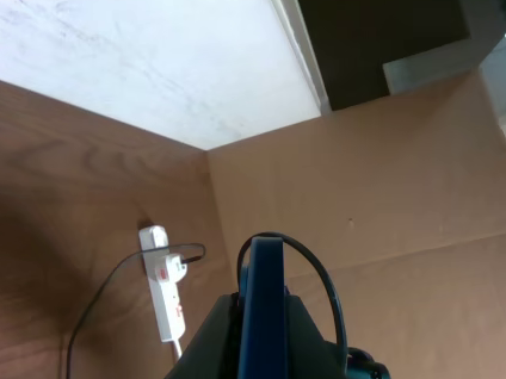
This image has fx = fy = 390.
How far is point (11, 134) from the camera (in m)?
0.49
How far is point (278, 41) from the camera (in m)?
0.56
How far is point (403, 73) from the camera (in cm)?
102.3
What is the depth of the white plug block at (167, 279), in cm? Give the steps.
True size ≈ 20.8 cm
Endpoints: (156, 225), (180, 336)
Apparent size = √((180 − 156)² + (336 − 225)²) = 114 px
Distance = focal length × true size ÷ apparent size = 390 × 20.8 ÷ 114 = 71.2 cm
